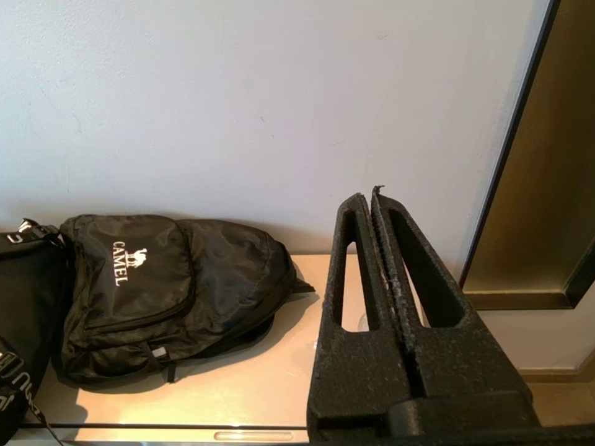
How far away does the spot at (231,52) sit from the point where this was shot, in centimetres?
The spot at (231,52) sits about 57.6 cm away.
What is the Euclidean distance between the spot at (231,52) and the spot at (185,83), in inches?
It's about 3.6 in.
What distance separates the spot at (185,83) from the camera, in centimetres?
Roughly 61.7 cm.
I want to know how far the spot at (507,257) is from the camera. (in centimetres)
92.3 cm or so.
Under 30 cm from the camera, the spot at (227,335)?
nope
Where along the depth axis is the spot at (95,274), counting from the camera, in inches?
It's 29.1 in away.
